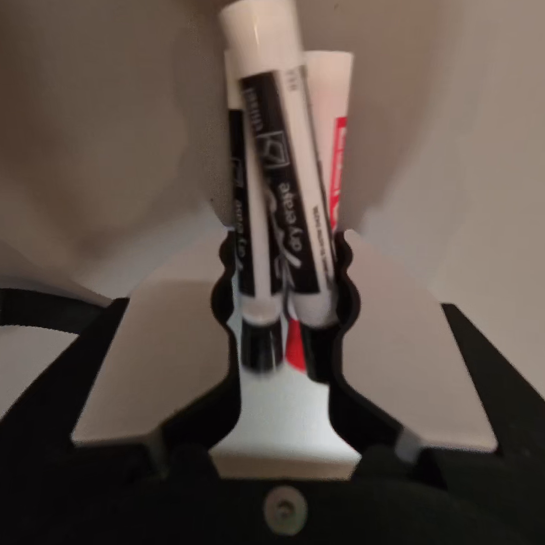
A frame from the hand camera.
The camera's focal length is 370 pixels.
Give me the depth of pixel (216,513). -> 5.2 centimetres.
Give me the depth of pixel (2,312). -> 16.4 centimetres.
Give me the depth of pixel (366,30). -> 11.2 centimetres.
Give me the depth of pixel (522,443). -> 6.3 centimetres.
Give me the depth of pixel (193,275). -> 10.4 centimetres.
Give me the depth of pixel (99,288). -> 17.3 centimetres.
